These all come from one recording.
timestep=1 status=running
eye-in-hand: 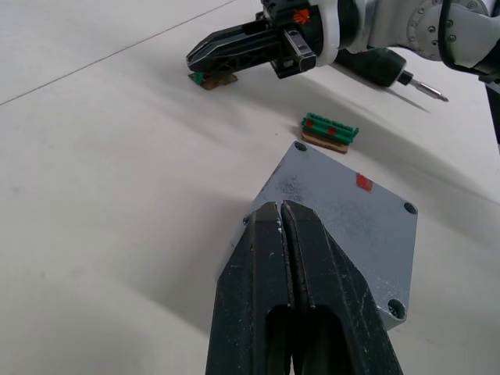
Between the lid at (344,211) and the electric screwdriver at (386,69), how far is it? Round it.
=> 11 inches
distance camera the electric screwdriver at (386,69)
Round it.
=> 14 inches
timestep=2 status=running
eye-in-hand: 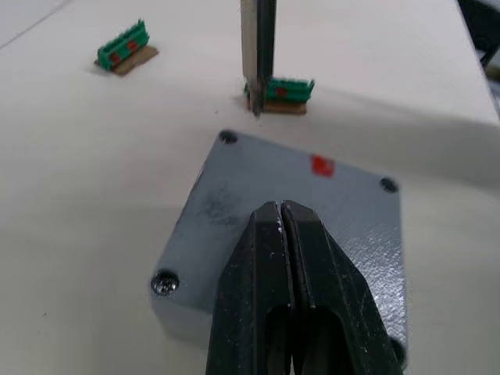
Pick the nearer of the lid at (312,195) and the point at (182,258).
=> the point at (182,258)
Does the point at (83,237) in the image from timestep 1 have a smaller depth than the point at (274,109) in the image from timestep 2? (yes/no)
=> yes
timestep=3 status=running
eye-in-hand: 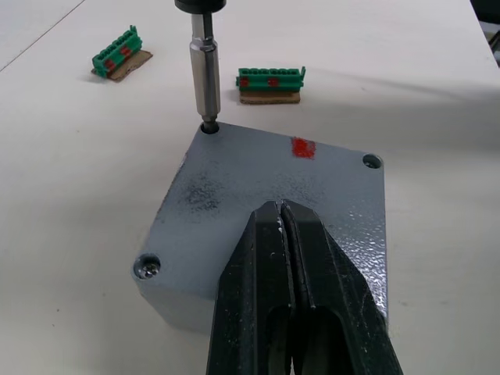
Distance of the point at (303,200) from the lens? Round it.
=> 4 inches
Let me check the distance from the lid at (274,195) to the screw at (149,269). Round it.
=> 2 inches
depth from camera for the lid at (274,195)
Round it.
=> 4 inches
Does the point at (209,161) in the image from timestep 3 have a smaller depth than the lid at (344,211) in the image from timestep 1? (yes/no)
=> yes
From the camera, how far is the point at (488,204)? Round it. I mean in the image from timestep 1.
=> 11 inches
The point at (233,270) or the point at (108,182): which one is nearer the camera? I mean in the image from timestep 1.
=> the point at (233,270)
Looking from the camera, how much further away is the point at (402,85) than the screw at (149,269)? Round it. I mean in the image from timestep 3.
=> 6 inches
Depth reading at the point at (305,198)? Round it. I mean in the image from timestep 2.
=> 4 inches
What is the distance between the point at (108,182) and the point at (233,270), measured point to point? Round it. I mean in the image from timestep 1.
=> 6 inches
